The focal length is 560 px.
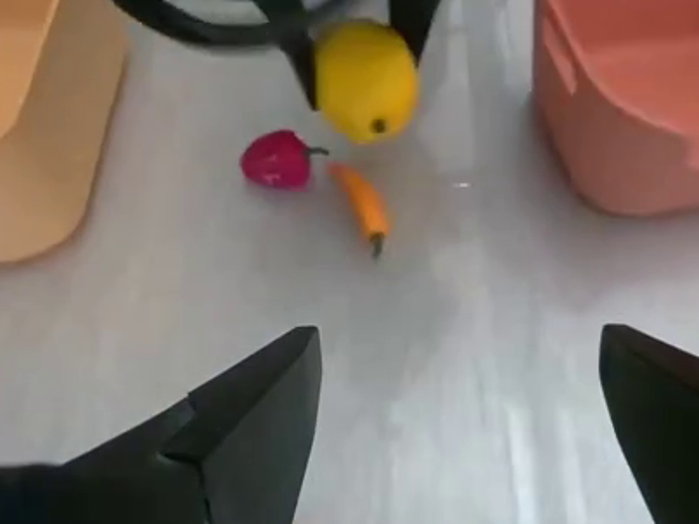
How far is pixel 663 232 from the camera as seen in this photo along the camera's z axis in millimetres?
264

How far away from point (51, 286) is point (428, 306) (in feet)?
0.59

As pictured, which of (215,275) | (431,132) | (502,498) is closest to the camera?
(502,498)

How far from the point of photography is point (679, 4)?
304 mm

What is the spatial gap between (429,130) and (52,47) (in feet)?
0.60

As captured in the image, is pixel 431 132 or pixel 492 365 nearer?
pixel 492 365

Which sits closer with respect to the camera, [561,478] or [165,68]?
[561,478]

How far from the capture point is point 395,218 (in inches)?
11.14

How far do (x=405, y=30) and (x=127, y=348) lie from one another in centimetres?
18.8

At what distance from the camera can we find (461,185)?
29.0 centimetres

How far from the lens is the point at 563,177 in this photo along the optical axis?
0.939ft

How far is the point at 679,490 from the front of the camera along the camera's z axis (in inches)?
2.90

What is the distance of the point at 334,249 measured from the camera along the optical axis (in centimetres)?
27.6

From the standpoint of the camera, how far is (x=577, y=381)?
231 mm

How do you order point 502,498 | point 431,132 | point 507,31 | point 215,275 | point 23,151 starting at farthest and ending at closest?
point 507,31, point 431,132, point 215,275, point 23,151, point 502,498

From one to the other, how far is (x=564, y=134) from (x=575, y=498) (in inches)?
6.38

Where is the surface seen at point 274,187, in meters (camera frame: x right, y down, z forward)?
(-0.039, -0.039, 0.299)

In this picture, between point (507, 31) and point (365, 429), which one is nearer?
point (365, 429)

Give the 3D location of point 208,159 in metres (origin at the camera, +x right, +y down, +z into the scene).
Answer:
(-0.076, -0.056, 0.314)

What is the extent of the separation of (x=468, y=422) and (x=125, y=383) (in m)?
0.15

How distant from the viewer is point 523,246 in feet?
0.88

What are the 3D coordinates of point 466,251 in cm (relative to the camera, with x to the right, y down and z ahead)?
(5.7, -0.5, 26.9)

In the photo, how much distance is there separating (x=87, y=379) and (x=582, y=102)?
0.797ft
